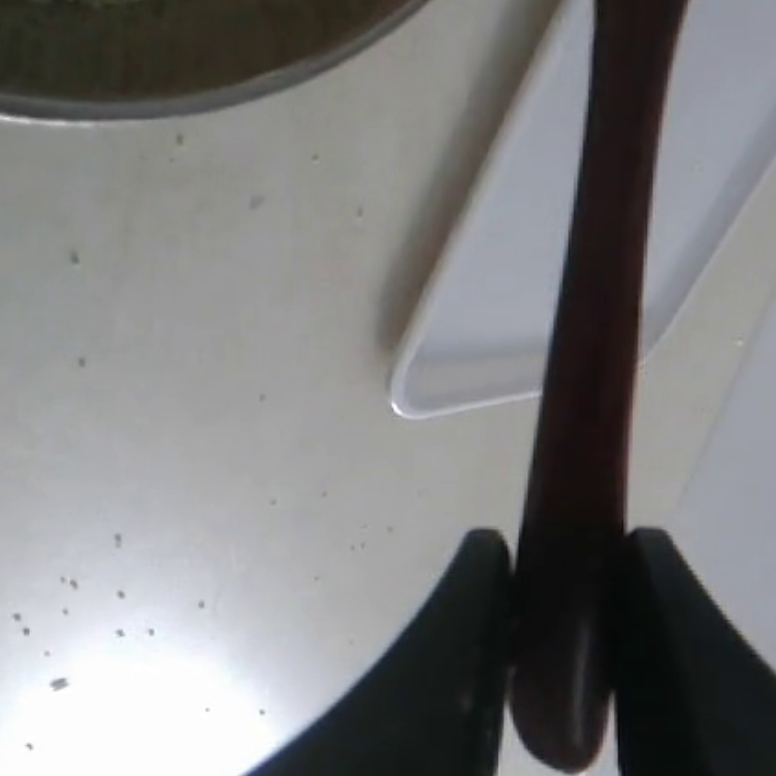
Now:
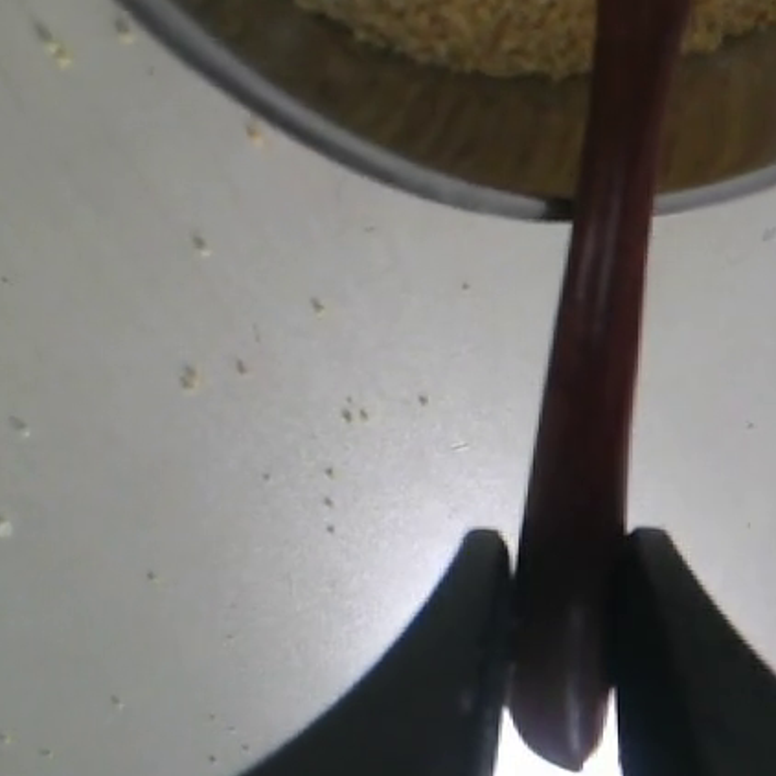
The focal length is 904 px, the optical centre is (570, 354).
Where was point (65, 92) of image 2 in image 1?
out of view
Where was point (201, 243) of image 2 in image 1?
out of view
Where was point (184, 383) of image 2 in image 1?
out of view
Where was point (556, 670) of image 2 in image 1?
moved
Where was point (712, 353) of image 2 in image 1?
[208, 319]
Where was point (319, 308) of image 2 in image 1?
out of view
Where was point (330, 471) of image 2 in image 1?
out of view
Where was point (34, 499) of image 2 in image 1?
out of view
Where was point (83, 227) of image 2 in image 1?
out of view
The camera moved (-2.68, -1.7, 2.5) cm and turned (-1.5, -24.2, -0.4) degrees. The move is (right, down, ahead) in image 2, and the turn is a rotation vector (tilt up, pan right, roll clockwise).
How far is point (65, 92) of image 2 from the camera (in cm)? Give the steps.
Same point in image 1: out of view, so can't triangulate
Depth by eye ≈ 13.0 cm
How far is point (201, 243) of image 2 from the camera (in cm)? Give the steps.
Same point in image 1: out of view, so can't triangulate
Depth by eye ≈ 15.5 cm
